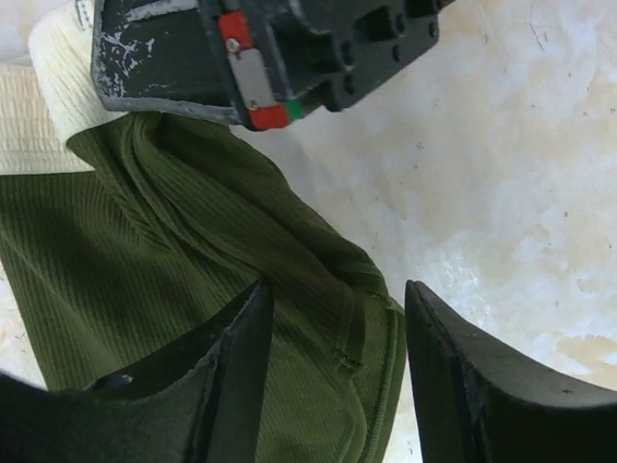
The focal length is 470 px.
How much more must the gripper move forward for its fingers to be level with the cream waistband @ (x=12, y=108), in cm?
5.1 cm.

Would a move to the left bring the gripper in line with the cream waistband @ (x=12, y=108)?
Yes.

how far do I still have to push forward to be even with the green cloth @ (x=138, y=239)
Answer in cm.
2.3 cm.

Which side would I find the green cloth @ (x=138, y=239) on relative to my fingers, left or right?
Left.

